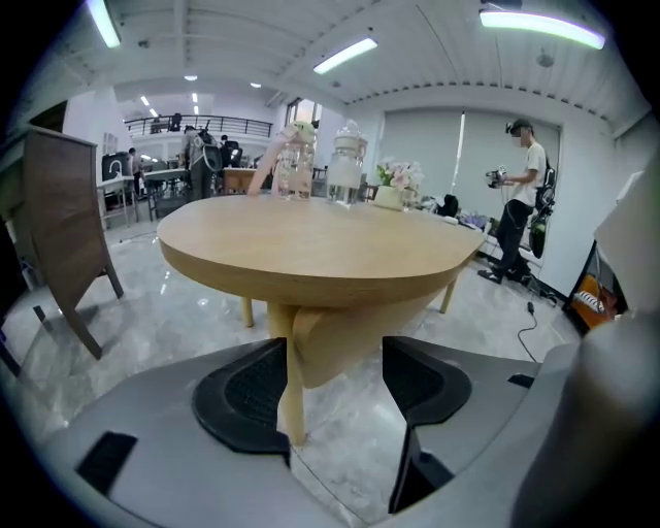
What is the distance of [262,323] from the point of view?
22.86 inches

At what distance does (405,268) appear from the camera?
8.2 centimetres

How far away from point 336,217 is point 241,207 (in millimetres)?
133

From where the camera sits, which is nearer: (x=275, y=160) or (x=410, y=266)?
(x=410, y=266)

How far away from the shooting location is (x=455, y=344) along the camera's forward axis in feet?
1.803

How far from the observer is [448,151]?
2.145 m

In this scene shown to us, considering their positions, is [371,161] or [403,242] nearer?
[403,242]

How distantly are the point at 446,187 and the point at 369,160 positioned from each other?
1.800 m

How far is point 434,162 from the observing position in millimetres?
2391

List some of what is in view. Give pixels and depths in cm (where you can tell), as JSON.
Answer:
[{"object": "flower pot", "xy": [398, 186], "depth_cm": 47.1}, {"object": "person", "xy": [522, 196]}, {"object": "rounded wooden underside", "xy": [357, 331]}, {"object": "dark chair", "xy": [62, 227]}, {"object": "table", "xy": [320, 242]}]

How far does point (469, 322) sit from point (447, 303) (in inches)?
7.62

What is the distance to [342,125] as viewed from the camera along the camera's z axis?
3354mm

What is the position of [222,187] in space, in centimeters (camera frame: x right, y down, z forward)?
(-211.9, -142.9, 240.9)

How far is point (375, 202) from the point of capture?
1.808 feet

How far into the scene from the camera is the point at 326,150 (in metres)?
3.911

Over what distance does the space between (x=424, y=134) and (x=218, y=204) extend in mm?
3782

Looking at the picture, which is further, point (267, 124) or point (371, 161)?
point (267, 124)

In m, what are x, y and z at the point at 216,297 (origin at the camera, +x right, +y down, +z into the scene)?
(-0.579, 0.170, 0.649)
